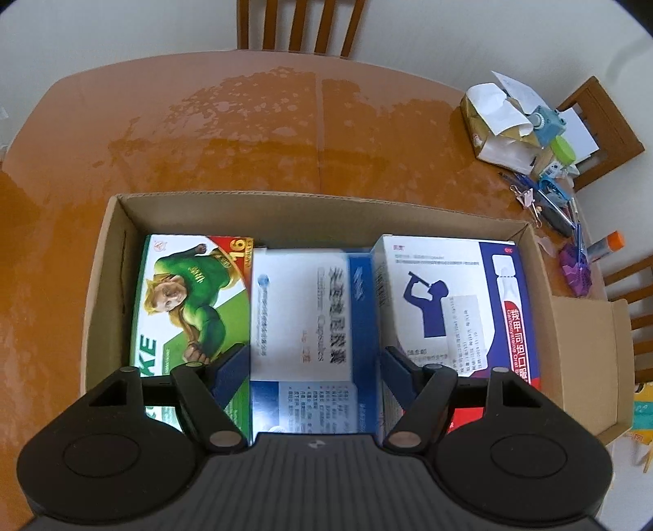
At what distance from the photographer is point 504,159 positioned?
335 mm

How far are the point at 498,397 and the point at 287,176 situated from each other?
27.3 cm

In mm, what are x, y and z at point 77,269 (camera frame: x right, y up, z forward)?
(-228, 9, 225)

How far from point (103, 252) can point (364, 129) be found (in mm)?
312

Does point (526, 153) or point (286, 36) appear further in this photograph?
point (286, 36)

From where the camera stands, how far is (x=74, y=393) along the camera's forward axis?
0.19m

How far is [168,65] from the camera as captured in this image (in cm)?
32.9

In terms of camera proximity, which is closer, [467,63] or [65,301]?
[65,301]

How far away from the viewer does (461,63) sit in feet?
2.58

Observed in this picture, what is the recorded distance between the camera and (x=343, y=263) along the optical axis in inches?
7.48

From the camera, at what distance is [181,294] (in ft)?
0.54

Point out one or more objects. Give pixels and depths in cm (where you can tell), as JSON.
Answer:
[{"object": "white-and-blue capsule packet", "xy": [302, 310], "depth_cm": 17.6}, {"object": "flat cardboard lid", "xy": [583, 347]}, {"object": "orange-capped tube", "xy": [608, 244]}, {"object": "drinking silhouette", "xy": [444, 294], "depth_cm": 17.6}, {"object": "tissue packet", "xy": [497, 122], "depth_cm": 30.0}, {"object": "open cardboard box", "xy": [285, 200], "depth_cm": 15.9}]

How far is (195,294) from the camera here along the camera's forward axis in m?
0.17

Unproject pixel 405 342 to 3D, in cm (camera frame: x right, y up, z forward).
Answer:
(5.1, -3.6, 16.3)

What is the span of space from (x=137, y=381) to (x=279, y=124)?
318 mm

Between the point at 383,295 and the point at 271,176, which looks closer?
the point at 383,295

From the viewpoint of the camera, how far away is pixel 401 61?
830 millimetres

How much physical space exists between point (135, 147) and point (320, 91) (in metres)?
0.24
